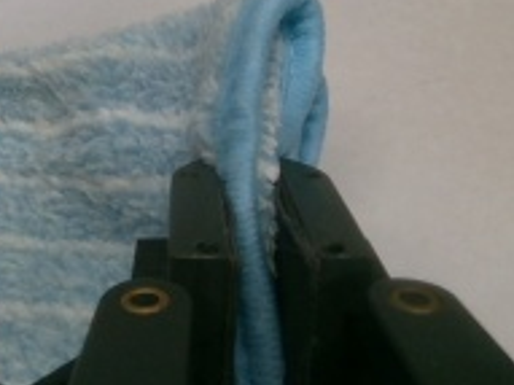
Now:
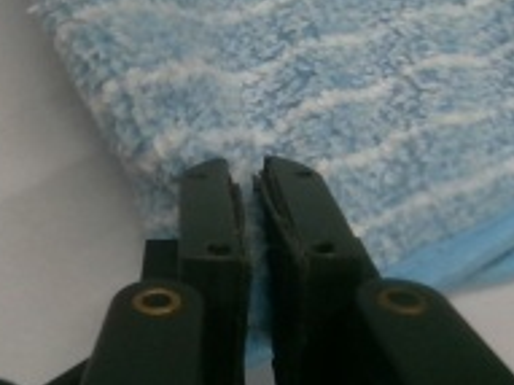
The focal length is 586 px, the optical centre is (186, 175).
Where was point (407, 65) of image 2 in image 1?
hidden
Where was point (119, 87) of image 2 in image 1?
out of view
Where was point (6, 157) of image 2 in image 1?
out of view
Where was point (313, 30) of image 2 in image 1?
hidden
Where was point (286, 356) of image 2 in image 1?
on the gripper
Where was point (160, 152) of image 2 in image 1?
out of view
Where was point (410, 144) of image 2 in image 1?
out of view
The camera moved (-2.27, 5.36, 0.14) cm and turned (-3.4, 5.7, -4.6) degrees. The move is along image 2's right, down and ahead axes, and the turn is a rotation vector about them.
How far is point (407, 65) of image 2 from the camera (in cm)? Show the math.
Same point in image 1: hidden, so can't triangulate
Estimated depth ≈ 13.8 cm
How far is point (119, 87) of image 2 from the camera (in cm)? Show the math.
Same point in image 1: out of view, so can't triangulate
Estimated depth ≈ 10.1 cm
